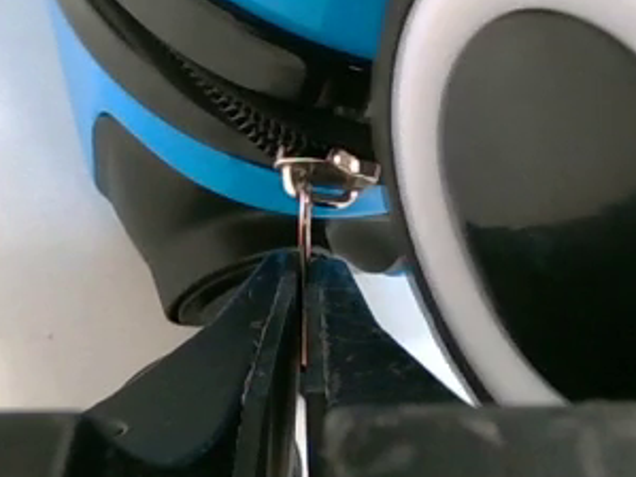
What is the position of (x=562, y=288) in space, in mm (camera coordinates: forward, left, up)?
(99, -29, -6)

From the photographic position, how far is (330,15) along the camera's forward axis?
0.139 meters

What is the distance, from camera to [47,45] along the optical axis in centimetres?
25.5

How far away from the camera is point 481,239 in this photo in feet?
0.353

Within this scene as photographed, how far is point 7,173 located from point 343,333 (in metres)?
0.162

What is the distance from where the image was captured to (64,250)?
230 millimetres

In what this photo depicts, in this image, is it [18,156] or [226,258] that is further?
[18,156]

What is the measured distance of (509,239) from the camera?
0.339 feet

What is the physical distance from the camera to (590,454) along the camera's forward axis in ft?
0.109

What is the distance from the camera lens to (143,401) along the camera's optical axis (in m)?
0.084

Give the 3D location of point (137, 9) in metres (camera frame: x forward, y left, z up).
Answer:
(0.149, 0.033, 0.042)

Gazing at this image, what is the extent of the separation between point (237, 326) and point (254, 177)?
61 mm

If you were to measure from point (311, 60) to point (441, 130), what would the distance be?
42 mm

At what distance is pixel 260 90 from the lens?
0.481 ft

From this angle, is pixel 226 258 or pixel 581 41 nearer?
pixel 581 41

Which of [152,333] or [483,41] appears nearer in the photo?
[483,41]

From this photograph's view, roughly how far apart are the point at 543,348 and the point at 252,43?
7.2cm

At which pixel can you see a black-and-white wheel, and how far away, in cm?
(426, 128), 10.9 cm
